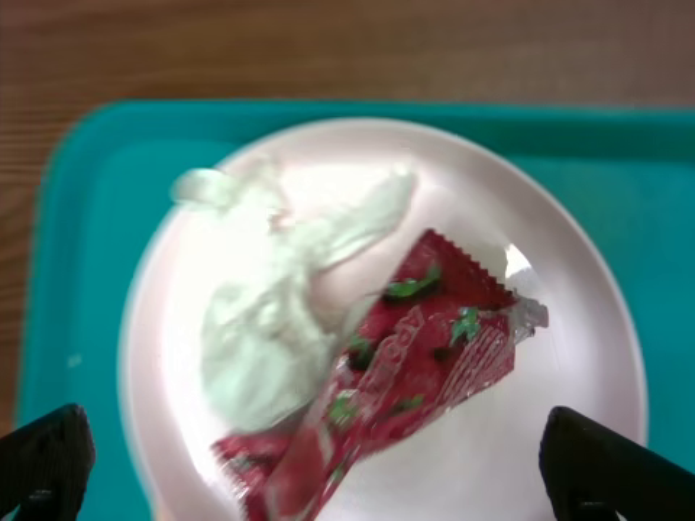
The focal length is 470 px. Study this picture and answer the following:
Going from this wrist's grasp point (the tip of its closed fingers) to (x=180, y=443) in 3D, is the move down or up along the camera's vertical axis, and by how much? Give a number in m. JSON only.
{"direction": "down", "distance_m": 0.041}

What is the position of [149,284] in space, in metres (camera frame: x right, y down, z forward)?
(-0.080, 0.010, 0.185)

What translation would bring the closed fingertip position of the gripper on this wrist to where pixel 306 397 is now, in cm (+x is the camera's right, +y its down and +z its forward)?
(-0.9, 1.8, 8.5)

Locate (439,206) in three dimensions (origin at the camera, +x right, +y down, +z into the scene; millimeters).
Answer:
(32, -19, 166)

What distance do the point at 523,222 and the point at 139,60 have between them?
0.594ft

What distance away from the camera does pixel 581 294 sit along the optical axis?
148 mm

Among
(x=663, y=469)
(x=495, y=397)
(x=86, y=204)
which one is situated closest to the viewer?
(x=663, y=469)

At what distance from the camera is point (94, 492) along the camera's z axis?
209 mm

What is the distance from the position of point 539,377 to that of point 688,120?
0.295ft

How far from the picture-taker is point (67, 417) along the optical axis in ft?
0.27

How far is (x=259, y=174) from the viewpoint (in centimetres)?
18.2

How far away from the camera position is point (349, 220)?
0.18 m

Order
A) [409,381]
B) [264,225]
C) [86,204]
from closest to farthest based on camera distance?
[409,381] → [264,225] → [86,204]

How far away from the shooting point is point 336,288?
0.592ft

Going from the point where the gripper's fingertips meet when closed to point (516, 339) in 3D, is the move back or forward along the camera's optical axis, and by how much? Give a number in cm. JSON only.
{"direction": "forward", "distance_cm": 6.1}

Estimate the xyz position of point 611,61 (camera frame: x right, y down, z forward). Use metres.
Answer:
(0.089, -0.067, 0.163)

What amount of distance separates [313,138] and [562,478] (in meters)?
0.13

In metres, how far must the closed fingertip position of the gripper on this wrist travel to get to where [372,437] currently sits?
0.06

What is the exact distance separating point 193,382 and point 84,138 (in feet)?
0.39

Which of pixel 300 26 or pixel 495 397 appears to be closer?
pixel 495 397

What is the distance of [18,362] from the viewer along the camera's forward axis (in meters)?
0.23

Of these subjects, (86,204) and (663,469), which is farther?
(86,204)

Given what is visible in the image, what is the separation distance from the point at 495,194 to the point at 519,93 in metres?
0.04

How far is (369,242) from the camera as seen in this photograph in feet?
0.58

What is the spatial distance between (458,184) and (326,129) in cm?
5.0

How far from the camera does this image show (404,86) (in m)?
0.18

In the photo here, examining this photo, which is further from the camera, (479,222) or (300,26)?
(300,26)
